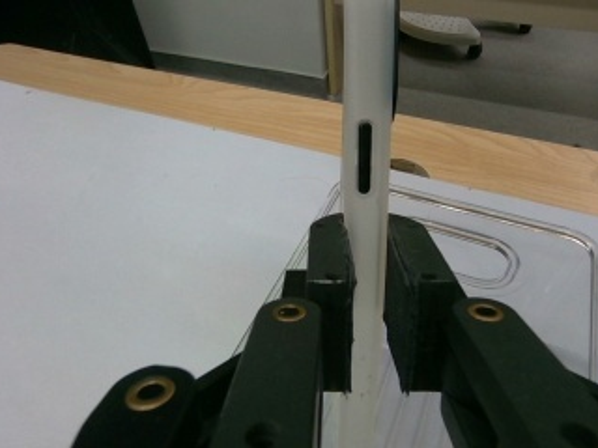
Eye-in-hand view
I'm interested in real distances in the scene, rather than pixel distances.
A straight line from pixel (559, 191) to pixel (559, 271) would be 3.6 inches long.
Relative to the camera, pixel (516, 71) sits at a depth of 57.8 inches.
In the depth comparison of pixel (423, 83) and pixel (256, 258), the closer one is pixel (256, 258).
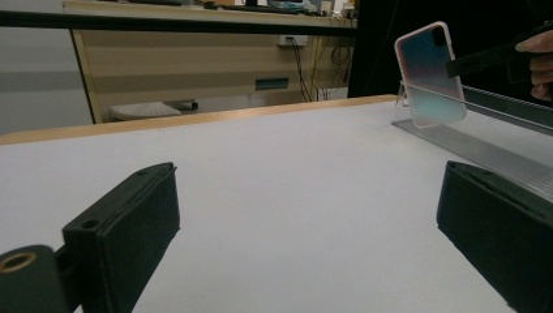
A straight line from pixel (145, 241) to pixel (498, 137) would be 20.3 inches long.
Relative to the camera, pixel (82, 73) sits at a depth of 45.5 inches.
In the depth comparison of pixel (145, 241) and pixel (22, 223), the closer one is pixel (145, 241).
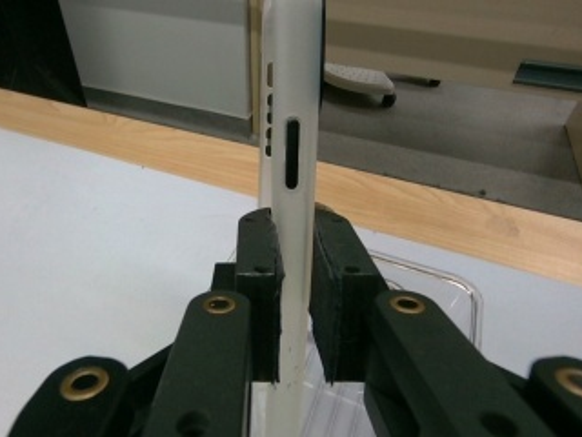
A straight line from pixel (213, 208) to pixel (80, 117) would be 9.9 inches long.
Relative to the camera, pixel (213, 208) sits at a depth of 11.7 inches.
In the depth comparison of pixel (370, 181) and pixel (495, 159), the closer one is pixel (370, 181).
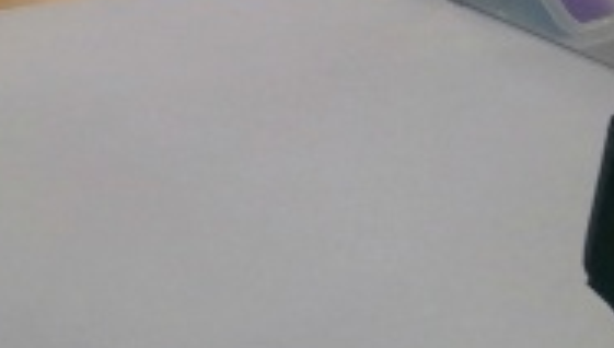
A straight line from pixel (241, 116) to pixel (435, 152) would be 3.5 inches long.
Relative to the camera, pixel (559, 188) sits at a depth of 12.8 inches.
In the depth comparison of pixel (129, 264) and pixel (435, 152), the closer one is pixel (129, 264).
